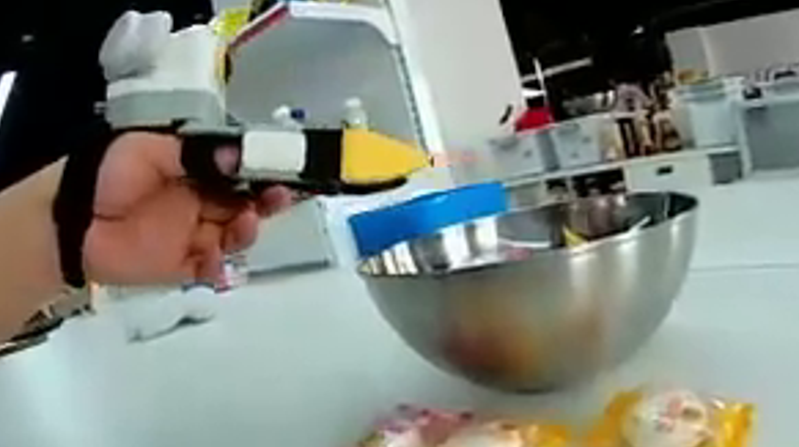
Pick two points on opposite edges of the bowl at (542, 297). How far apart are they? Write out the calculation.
Physical size: about 14.9 cm
Opposite edges: (393, 326), (685, 272)
Size in pixels = sqrt((685 - 393)^2 + (326 - 272)^2) = 297 px
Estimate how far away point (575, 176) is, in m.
2.62
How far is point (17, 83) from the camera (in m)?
3.99
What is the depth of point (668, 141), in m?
2.32
